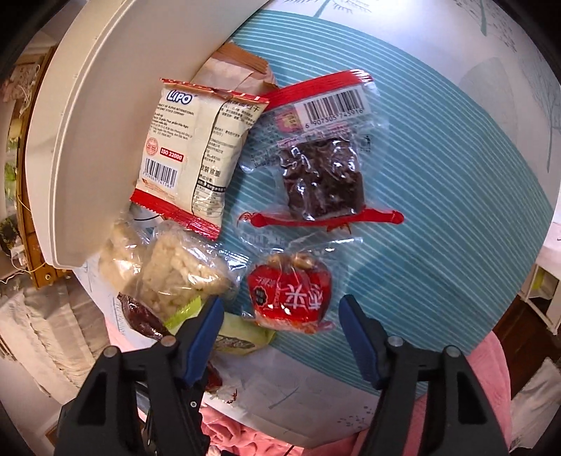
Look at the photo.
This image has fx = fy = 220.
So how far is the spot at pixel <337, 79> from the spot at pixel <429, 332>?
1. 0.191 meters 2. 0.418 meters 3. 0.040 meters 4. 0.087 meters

1.

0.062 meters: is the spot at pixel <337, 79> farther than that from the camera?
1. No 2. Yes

2.

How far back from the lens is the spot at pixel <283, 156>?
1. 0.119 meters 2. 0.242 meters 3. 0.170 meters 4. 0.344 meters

1.

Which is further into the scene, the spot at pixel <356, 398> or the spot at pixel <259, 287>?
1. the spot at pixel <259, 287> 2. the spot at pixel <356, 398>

2.

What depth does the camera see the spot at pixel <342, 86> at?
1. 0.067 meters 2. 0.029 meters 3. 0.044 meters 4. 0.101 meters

4.

